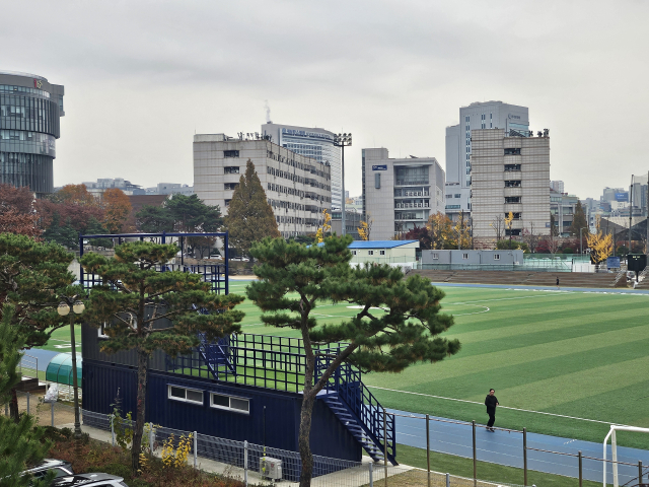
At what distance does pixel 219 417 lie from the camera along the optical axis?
20.0 m

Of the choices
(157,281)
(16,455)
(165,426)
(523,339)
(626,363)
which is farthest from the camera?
(523,339)

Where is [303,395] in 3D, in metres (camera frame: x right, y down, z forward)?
(-0.53, 3.83, 16.81)

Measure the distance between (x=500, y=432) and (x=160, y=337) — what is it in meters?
11.7

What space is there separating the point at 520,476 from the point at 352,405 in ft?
16.1

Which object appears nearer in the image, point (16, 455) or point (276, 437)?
point (16, 455)

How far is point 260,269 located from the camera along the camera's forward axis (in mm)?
15547

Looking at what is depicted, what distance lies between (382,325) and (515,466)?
7.01 metres

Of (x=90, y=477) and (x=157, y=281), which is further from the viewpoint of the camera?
(x=157, y=281)

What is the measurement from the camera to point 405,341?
14.7 meters

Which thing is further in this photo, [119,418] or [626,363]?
[626,363]

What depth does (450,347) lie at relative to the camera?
1521 cm

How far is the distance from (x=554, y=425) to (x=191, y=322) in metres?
12.9

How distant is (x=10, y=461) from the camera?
8.78 metres

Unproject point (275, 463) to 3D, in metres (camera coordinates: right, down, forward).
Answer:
(-1.28, 5.70, 17.27)

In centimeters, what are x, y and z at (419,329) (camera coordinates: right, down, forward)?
(213, 193, 1495)

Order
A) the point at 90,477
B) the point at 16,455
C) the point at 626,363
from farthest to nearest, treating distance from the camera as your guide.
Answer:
1. the point at 626,363
2. the point at 90,477
3. the point at 16,455

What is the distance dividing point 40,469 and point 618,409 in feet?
63.6

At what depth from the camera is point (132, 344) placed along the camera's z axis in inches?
714

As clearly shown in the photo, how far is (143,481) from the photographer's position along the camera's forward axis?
54.5ft

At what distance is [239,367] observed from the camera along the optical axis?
75.8ft

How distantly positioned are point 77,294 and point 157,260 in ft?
13.8

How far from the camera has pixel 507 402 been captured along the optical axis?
84.7 ft
